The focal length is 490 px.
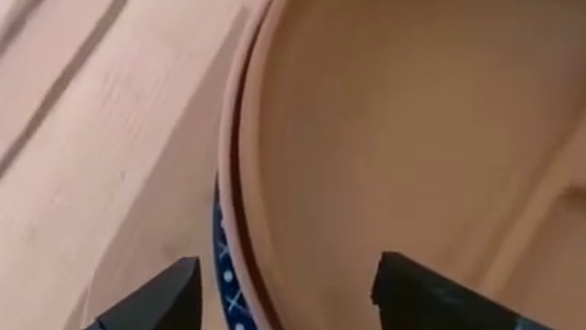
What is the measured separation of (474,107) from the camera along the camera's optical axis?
0.549ft

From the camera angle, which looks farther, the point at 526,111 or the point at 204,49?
the point at 204,49

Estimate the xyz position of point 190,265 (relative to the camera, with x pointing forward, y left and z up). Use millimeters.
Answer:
(95, 20, -20)

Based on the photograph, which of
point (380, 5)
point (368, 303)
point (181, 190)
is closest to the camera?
point (368, 303)

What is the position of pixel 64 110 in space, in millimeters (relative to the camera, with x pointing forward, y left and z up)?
(189, 91, 22)

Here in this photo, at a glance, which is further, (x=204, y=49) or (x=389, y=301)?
(x=204, y=49)

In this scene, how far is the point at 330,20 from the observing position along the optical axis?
0.152 m

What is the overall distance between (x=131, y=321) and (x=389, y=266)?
2.10 inches

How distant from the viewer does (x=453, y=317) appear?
0.076m

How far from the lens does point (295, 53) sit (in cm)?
14.5

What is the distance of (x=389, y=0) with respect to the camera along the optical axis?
16.2 cm

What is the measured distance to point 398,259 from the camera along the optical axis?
0.103 meters

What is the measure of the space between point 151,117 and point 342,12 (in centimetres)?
8.3

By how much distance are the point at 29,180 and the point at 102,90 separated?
0.148ft

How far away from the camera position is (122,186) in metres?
0.183

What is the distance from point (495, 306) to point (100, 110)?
0.525 ft

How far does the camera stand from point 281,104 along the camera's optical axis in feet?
0.462

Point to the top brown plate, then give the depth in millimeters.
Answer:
(472, 155), 164 millimeters
